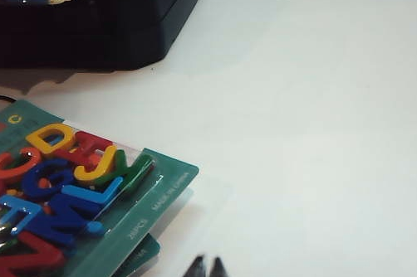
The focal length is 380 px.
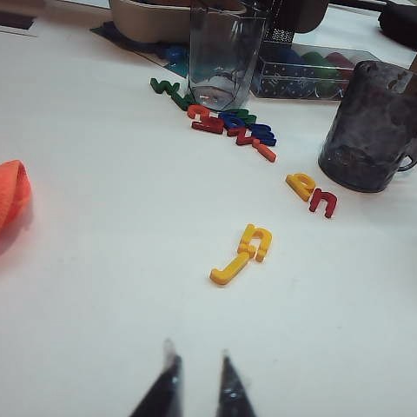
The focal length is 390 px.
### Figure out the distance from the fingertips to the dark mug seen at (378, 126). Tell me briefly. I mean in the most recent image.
Estimated at 289 mm.

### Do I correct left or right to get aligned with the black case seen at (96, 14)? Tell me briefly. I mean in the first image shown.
Left!

